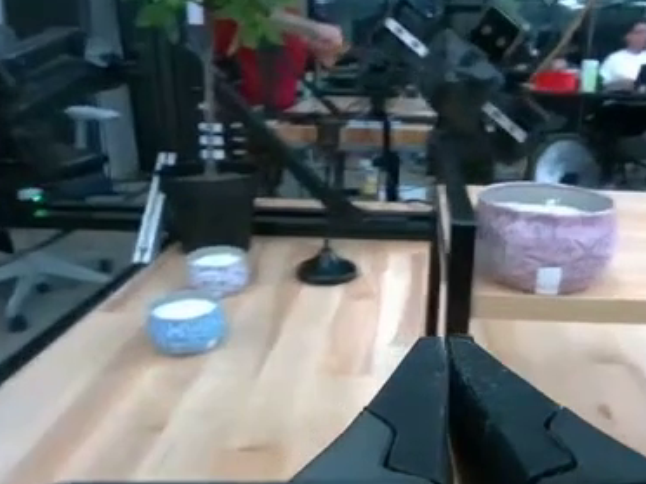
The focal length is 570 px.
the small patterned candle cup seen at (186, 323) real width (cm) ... 6.0
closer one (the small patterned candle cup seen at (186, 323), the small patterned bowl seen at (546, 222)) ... small patterned bowl
